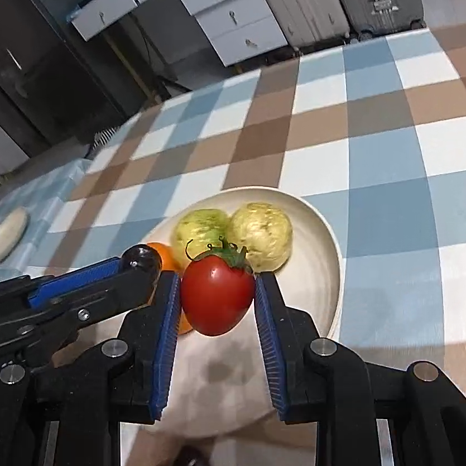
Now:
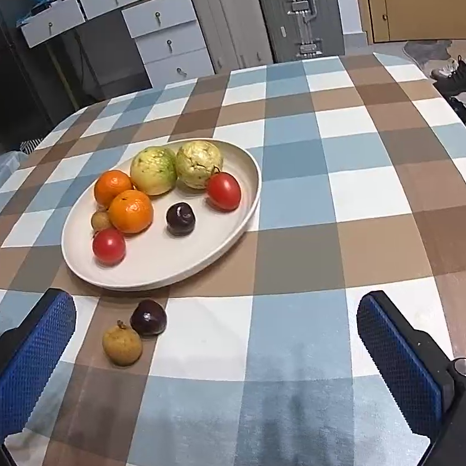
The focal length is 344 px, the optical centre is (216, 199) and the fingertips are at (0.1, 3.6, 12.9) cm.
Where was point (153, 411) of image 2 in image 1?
out of view
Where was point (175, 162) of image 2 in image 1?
[225, 237]
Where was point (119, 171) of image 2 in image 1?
[161, 245]
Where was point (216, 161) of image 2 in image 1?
[280, 240]
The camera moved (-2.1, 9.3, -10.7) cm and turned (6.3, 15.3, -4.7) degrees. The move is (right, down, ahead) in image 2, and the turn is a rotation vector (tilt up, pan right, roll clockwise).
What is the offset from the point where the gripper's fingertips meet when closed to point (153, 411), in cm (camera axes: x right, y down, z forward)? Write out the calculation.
Same point in image 1: out of view, so can't triangulate
Depth by eye ≈ 19.2 cm
Right of the camera ≈ -4.1 cm
Down from the camera ≈ 13.9 cm
Offset = (right, down, depth) - fingertips = (-4.1, 13.9, 19.2) - (0.1, 3.6, 12.9) = (-4.2, 10.3, 6.3) cm
Would the fingertips close on that exact spot? no
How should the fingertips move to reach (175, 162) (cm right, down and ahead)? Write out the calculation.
Same point in image 1: (225, 237)
Lens distortion: small
Without the rotation = (225, 237) rotated by (-6.3, -15.3, 4.7) degrees = (126, 275)
Disparity in y = 275 - 162 = 113 px
Pixels from centre = 275 - 199 = 76 px
Depth = (focal length · move down - pixels from centre · move ahead) / disparity = (344 · 9.3 - 76 · (-10.7)) / 113 = (3199.2 - (-813.2)) / 113 = 4012.4 / 113 = 35.5 cm
Right of the camera = (x - centre x) · depth / focal length = (175 - 216) · 35.5 / 344 = -4.2 cm
Down from the camera = (y - centre y) · depth / focal length = (162 - 199) · 35.5 / 344 = -3.8 cm
Offset = (right, down, depth) - fingertips = (-4.2, -3.8, 35.5) - (0.1, 3.6, 12.9) = (-4.3, -7.4, 22.6) cm
Would the fingertips close on that exact spot? no
